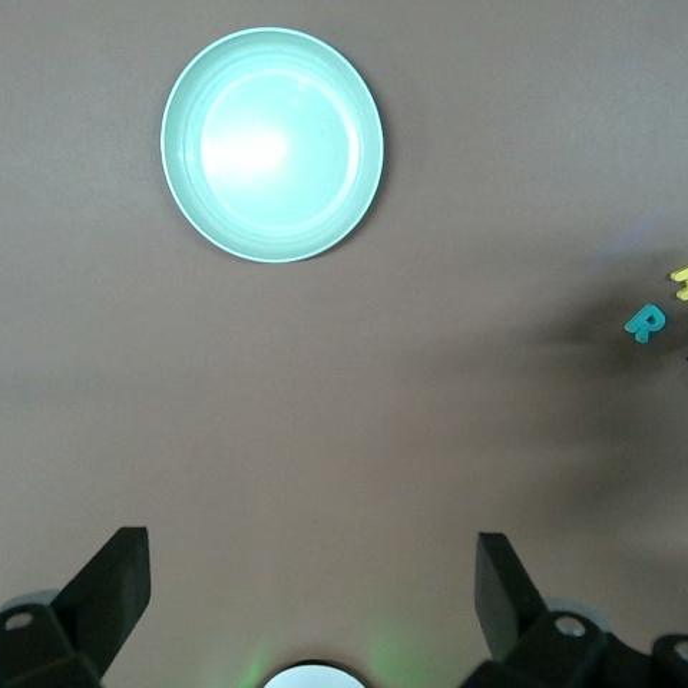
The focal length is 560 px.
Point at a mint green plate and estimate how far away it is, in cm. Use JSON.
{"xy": [273, 128], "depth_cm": 50.8}
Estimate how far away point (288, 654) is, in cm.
67.4
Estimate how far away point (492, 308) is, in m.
0.554
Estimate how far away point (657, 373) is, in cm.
56.7
